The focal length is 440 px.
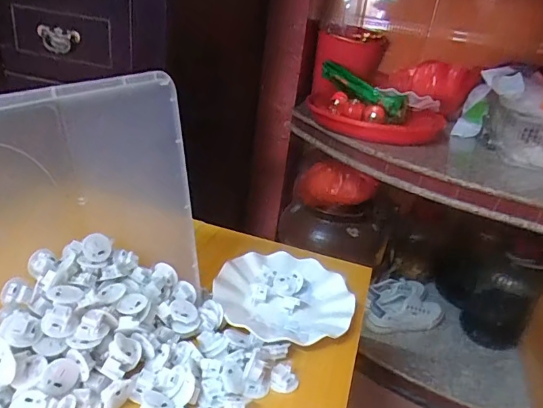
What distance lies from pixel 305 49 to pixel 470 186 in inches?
24.18

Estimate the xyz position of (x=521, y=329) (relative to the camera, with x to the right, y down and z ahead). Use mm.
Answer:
(684, 342, 1211)

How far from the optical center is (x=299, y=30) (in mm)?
1198

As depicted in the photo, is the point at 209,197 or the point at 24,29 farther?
the point at 209,197

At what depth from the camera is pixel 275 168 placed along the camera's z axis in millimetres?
1432

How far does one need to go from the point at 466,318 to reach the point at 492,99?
0.611 metres

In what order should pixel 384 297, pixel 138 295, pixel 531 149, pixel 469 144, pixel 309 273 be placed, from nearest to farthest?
1. pixel 138 295
2. pixel 309 273
3. pixel 531 149
4. pixel 469 144
5. pixel 384 297

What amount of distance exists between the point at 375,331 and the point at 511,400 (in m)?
0.355

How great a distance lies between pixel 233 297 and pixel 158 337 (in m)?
0.132

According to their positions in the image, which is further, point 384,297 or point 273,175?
point 273,175

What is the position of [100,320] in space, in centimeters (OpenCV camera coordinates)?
(-17.3, 11.8, 44.8)

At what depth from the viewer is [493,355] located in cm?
122.5

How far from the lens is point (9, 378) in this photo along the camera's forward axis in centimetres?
39.7

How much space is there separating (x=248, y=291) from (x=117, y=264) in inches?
6.90

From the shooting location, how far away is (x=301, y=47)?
1.229 meters

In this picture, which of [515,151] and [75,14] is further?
[515,151]

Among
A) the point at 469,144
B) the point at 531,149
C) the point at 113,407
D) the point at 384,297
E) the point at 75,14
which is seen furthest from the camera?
the point at 384,297

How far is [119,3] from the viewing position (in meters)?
0.763

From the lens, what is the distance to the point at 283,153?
140.6 centimetres

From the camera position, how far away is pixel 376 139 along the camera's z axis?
3.289 feet

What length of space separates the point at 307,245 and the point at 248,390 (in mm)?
939

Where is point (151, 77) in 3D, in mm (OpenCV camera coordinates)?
(-116, -122, 429)

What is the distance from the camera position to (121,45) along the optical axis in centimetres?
80.3
